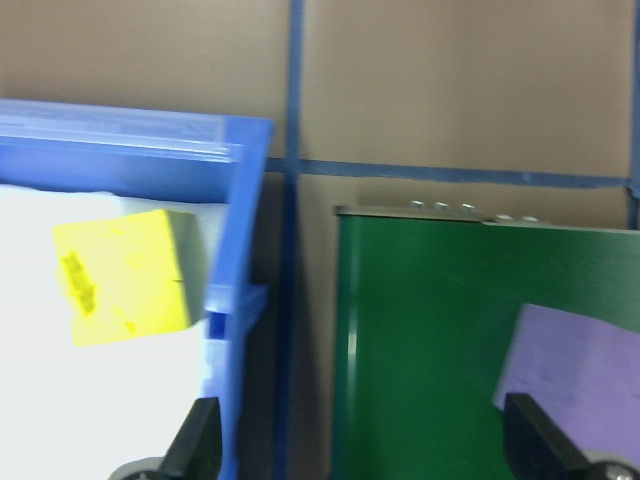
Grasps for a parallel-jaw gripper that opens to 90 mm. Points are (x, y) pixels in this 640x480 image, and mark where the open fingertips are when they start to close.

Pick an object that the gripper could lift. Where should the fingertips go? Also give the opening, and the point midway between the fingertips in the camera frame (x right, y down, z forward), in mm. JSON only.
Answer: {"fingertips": [[129, 208], [134, 344]], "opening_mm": 75, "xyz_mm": [-106, 20, 257]}

